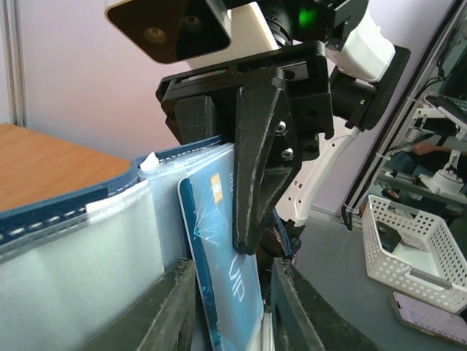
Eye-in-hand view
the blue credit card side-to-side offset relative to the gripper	0.2 cm left
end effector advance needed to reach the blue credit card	1.0 cm
